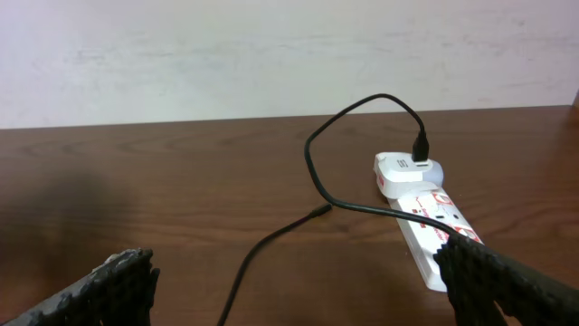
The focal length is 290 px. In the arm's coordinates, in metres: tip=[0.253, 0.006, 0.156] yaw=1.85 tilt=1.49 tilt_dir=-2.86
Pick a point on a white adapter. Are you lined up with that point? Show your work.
White adapter: pixel (409, 179)
Where the gripper would land if lowered vertically: below the picture
Gap right in the picture ≈ 0.132 m
Gap up in the picture ≈ 0.212 m
Picture right, in the arm's axes = (cos(yaw), sin(yaw)) = (cos(1.85), sin(1.85)) = (-0.276, 0.961)
Picture up, in the arm's axes = (-sin(yaw), cos(yaw)) = (-0.961, -0.276)
Move = gap right × picture right + gap up × picture up = 0.132 × (-0.276, 0.961) + 0.212 × (-0.961, -0.276) = (-0.240, 0.068) m
Target = tip + move = (0.253, 0.006) + (-0.240, 0.068) = (0.013, 0.074) m
Distance to move = √((-0.240)² + 0.068²) = 0.249 m
Lined up (within 0.02 m)? 0.249 ≥ 0.02, so no
